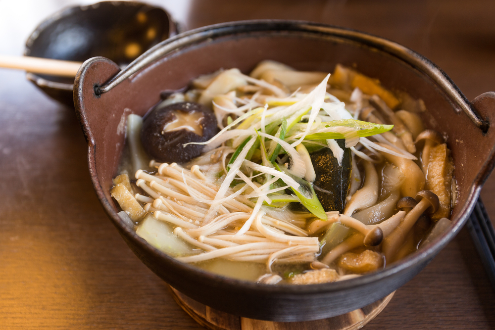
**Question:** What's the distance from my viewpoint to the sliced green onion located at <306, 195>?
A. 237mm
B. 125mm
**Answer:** A

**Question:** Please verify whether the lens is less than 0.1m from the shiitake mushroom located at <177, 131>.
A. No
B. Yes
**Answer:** A

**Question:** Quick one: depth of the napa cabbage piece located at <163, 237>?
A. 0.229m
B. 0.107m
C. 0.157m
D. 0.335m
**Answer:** A

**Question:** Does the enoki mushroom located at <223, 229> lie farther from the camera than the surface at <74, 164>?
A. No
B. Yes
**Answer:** A

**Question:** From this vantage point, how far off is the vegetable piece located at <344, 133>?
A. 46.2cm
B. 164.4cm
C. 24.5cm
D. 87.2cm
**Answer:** C

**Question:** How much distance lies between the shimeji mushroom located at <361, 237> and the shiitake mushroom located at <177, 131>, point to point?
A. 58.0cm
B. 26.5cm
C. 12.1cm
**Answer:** C

